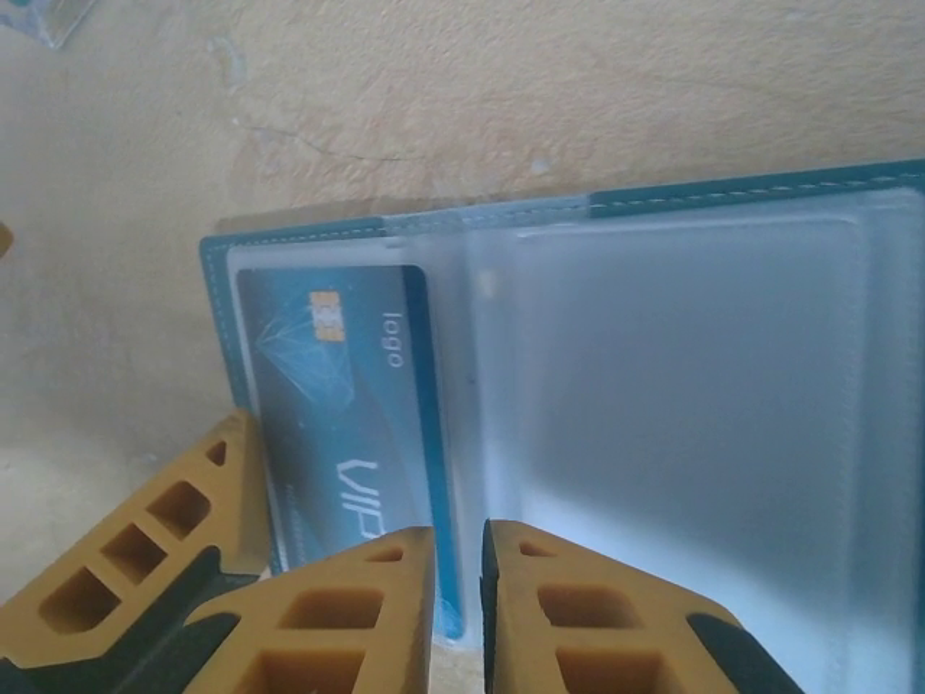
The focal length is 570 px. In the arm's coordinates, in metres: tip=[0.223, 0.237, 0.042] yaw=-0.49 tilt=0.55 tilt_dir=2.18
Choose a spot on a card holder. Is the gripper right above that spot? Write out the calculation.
Card holder: at (694, 435)
Spot straight below the gripper: (524, 484)
Error right in the image ≈ 0.031 m
Error up in the image ≈ 0.018 m
Image right, in the arm's axes = (cos(yaw), sin(yaw)) = (cos(-0.49), sin(-0.49)) = (0.882, -0.471)
Image up, in the arm's axes = (-sin(yaw), cos(yaw)) = (0.471, 0.882)
Move = error right · image right + error up · image up = 0.031 · (0.882, -0.471) + 0.018 · (0.471, 0.882) = (0.036, 0.001) m
Goal = tip + move = (0.223, 0.237) + (0.036, 0.001) = (0.259, 0.238) m
Length of the move = √(0.036² + 0.001²) = 0.036 m
Lined up (within 0.02 m)? 0.036 ≥ 0.02, so no
